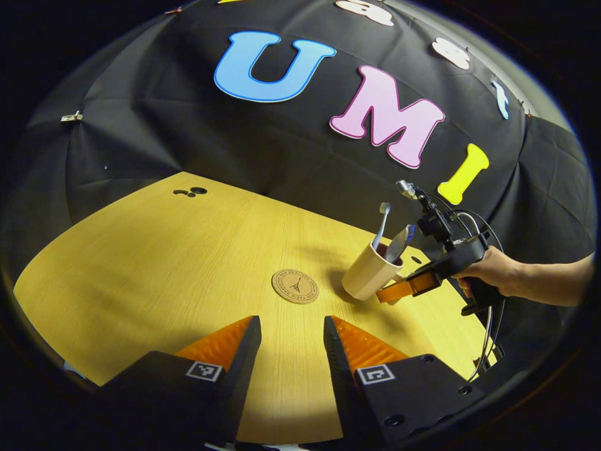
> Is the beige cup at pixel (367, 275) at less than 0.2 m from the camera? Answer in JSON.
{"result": false}
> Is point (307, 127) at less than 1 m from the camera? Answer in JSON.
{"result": true}
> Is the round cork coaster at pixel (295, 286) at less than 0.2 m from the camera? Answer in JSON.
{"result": false}
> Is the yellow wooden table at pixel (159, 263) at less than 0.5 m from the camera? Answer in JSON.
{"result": true}
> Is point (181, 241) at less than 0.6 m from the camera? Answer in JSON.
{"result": true}
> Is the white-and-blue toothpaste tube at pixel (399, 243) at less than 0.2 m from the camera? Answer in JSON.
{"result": false}
